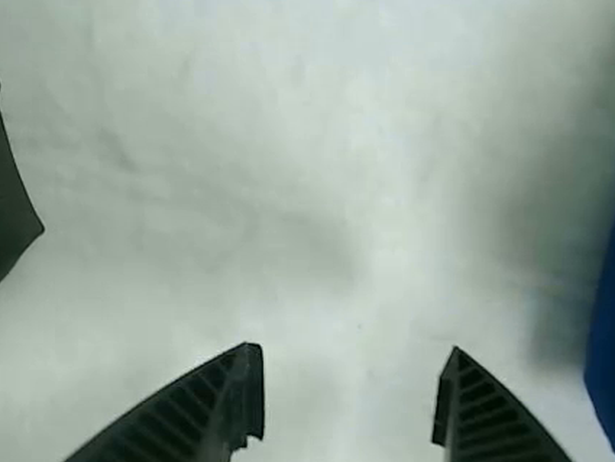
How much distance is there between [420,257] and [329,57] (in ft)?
0.161

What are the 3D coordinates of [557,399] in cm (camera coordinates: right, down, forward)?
(6.0, 4.0, 15.4)

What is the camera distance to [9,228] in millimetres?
147

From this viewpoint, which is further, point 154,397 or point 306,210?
point 306,210

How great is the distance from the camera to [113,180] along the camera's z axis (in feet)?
0.488

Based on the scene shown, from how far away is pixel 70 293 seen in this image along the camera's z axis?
0.495 feet

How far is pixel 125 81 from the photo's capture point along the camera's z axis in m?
0.147

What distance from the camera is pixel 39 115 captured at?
0.483 ft

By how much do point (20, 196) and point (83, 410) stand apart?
0.052 meters

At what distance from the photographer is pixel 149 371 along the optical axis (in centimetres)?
15.3

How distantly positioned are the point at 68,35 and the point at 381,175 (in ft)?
0.247

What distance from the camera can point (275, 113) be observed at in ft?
0.484

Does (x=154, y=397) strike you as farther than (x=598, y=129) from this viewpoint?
No

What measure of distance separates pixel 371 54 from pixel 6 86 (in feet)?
0.265

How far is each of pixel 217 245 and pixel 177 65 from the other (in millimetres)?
41

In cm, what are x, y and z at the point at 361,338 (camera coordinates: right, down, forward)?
(1.3, 2.5, 15.2)

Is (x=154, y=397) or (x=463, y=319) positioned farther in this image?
(x=463, y=319)

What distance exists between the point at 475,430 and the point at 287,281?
62 mm

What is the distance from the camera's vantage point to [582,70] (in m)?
0.147

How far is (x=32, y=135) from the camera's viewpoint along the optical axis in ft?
0.484

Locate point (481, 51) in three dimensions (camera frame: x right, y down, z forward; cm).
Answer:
(3.8, -3.9, 14.7)
